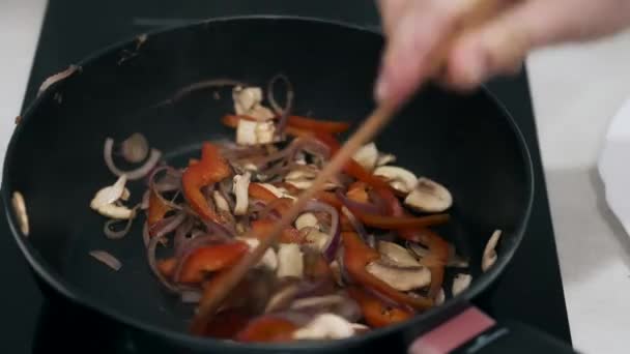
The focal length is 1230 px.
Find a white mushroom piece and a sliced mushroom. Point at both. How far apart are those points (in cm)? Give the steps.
White mushroom piece: at (325, 328), depth ≈ 55.9 cm
Sliced mushroom: at (400, 275), depth ≈ 63.6 cm
Offset in the image plane ≈ 4.3 cm
Depth offset = 63.6 − 55.9 = 7.7 cm
Distance = √(offset in the image plane² + depth offset²) = √(4.3² + 7.7²) = 8.8 cm
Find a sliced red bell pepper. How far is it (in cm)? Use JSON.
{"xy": [400, 220], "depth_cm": 66.8}
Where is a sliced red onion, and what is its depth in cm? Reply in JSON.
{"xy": [275, 104], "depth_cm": 74.3}
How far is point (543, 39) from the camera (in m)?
0.516
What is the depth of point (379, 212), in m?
0.675
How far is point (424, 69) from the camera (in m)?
0.509
